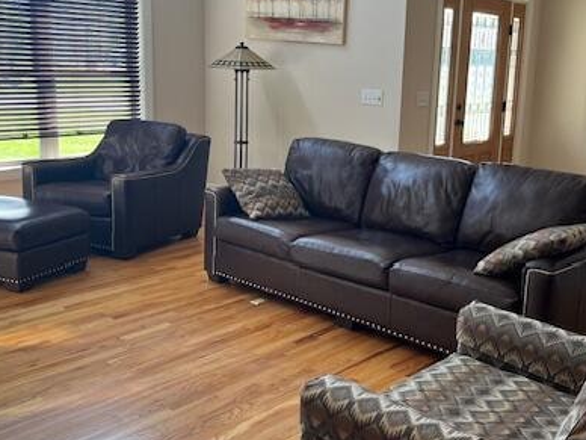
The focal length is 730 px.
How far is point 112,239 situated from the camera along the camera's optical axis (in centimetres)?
520

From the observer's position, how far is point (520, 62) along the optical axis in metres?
7.22

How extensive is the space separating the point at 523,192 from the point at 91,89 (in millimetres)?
4188

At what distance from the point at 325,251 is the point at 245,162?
3.16 metres

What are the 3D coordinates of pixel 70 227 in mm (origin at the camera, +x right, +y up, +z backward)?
(-1400, -46, -4741)

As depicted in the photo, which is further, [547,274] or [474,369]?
[547,274]

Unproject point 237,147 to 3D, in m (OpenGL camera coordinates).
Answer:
(-0.51, 0.68, -6.88)

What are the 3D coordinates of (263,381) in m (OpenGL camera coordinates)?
(-0.13, -0.74, -3.37)

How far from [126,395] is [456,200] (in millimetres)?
1992

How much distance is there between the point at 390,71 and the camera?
5.70 metres

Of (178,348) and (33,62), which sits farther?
(33,62)

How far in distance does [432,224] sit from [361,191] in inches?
23.2

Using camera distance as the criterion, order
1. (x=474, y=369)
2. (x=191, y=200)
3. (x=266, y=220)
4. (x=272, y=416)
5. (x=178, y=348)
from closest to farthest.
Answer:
(x=474, y=369) < (x=272, y=416) < (x=178, y=348) < (x=266, y=220) < (x=191, y=200)

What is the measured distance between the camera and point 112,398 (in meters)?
3.20

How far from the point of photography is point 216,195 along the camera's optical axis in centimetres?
458

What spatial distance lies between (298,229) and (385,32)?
220 centimetres

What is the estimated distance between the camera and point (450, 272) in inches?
136

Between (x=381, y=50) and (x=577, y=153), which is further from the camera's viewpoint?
(x=577, y=153)

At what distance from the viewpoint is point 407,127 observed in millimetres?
5782

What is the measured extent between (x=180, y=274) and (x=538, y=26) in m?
4.65

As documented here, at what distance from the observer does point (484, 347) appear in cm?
247

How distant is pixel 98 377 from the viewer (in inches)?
134

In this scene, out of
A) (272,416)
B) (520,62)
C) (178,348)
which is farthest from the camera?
(520,62)
